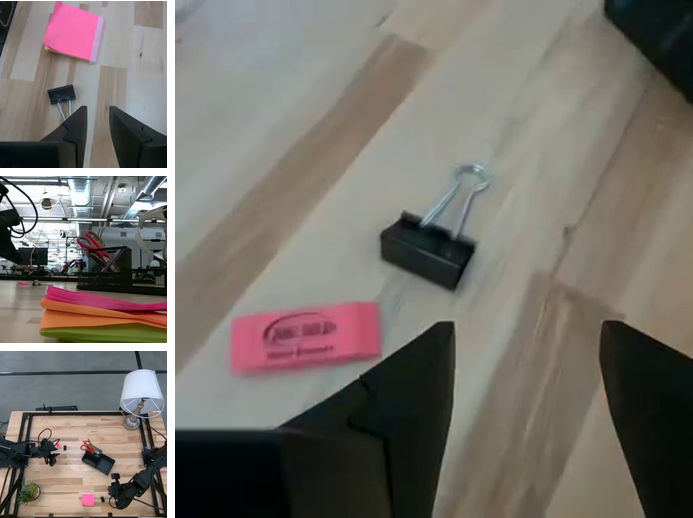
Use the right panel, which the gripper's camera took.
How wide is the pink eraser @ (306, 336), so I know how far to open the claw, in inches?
about 0.8 in
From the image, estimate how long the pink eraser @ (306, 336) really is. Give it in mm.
about 50 mm
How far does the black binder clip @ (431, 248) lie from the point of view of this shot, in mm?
about 175 mm
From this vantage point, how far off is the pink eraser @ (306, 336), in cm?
about 16.2 cm
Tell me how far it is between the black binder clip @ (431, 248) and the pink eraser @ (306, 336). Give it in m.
about 0.054 m
